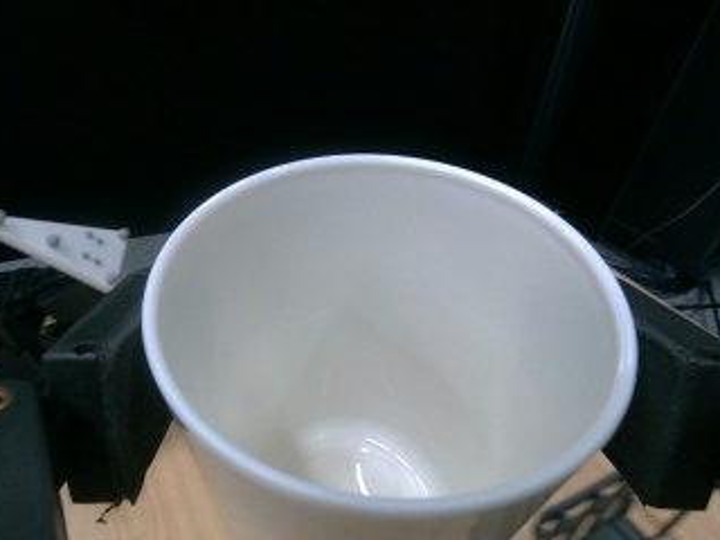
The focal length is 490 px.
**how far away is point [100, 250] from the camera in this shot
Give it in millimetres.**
273 mm.

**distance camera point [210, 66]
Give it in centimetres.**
61.0 cm.

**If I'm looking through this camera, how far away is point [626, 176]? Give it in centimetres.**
143.3 cm.

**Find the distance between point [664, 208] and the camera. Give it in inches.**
56.6 in.

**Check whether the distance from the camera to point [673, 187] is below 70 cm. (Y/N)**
N.

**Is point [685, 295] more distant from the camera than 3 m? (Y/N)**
N.

